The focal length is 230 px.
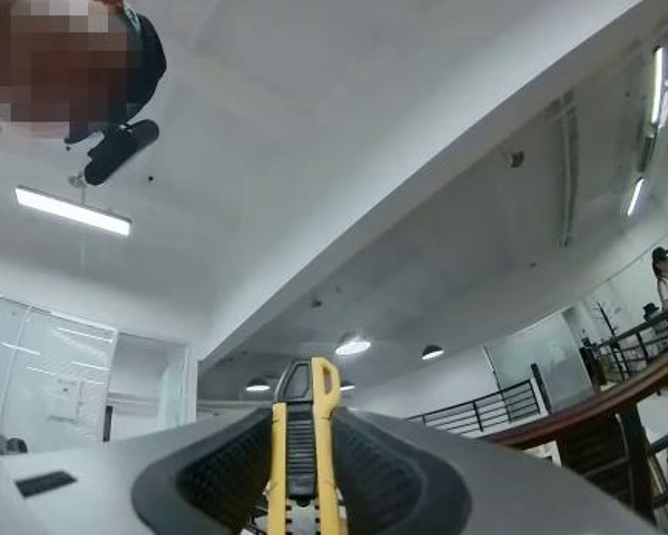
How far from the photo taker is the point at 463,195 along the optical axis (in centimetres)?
325.0

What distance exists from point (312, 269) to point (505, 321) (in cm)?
587.2

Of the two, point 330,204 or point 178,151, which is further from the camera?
point 178,151

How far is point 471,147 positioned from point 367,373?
755.5cm

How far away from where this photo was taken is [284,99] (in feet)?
6.797

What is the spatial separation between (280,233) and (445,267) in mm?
3743

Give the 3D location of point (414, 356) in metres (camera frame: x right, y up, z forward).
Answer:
(2.457, -2.618, 6.602)

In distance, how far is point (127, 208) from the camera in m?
2.273

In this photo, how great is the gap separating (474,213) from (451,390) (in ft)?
16.501

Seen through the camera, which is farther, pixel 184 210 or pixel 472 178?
pixel 472 178

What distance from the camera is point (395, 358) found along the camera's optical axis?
691.8cm

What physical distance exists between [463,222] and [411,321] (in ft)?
11.097

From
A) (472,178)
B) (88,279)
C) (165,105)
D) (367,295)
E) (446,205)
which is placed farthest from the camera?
(367,295)

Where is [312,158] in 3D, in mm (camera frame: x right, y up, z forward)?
(-178, 1005, 2065)

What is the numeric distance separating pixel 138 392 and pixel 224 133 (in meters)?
5.061

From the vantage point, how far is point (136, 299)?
2374mm

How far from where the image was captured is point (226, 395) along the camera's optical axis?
15.916ft

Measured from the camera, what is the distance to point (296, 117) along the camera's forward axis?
88.12 inches

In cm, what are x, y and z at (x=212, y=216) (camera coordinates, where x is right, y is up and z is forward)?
(-157.7, 70.5, 280.9)

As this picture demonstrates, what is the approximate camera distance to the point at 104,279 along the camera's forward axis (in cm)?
215.5

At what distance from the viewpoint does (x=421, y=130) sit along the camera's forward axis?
3.979 ft

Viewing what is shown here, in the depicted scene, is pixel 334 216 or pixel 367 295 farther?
pixel 367 295

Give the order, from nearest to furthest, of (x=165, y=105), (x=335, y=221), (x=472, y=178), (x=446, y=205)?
1. (x=335, y=221)
2. (x=165, y=105)
3. (x=472, y=178)
4. (x=446, y=205)
